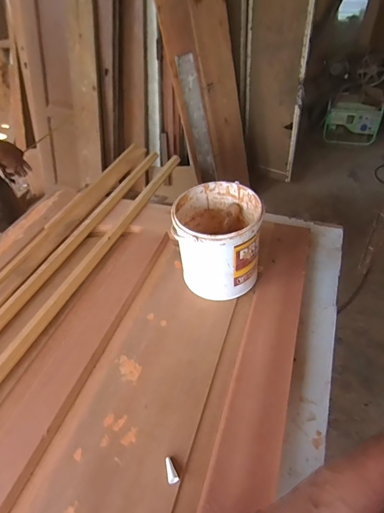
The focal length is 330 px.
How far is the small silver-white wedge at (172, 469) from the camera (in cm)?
50.0
